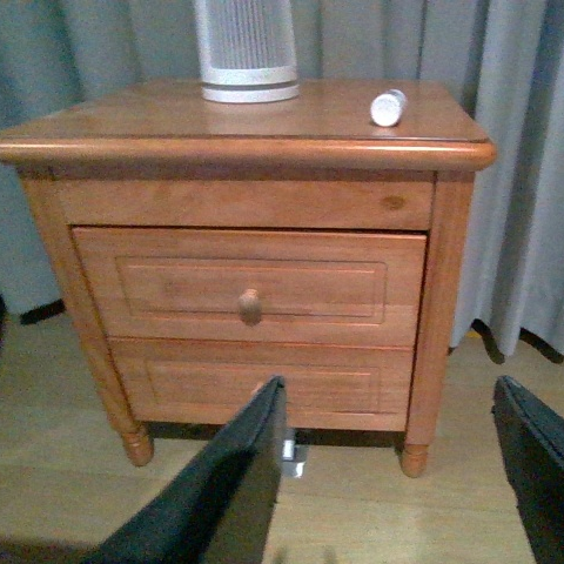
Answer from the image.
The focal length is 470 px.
Depth to the small white medicine bottle, please. A rough figure will do.
18 inches.

Check whether the width of the small white medicine bottle is under 3 inches. (yes/no)
Yes.

